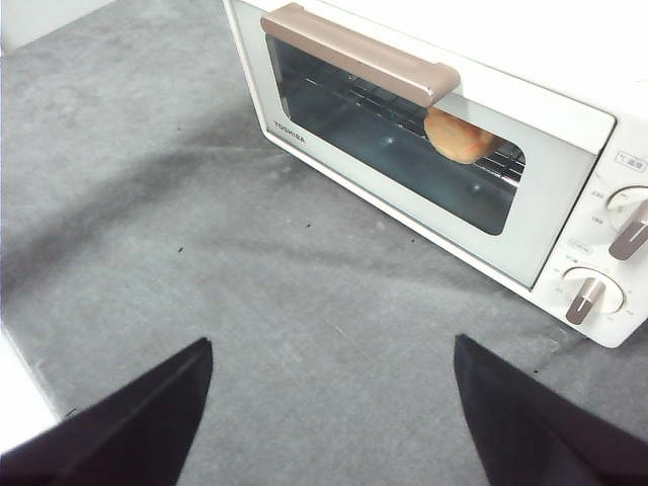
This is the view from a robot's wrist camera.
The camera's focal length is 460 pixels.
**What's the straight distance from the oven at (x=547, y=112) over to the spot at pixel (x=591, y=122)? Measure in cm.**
2 cm

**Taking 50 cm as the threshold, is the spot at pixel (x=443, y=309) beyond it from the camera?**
No

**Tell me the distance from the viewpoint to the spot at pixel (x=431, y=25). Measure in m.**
0.26 m

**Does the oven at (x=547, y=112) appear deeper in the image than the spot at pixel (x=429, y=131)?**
No

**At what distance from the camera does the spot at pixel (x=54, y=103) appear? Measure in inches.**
23 in

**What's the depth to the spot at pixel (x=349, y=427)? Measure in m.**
0.33 m

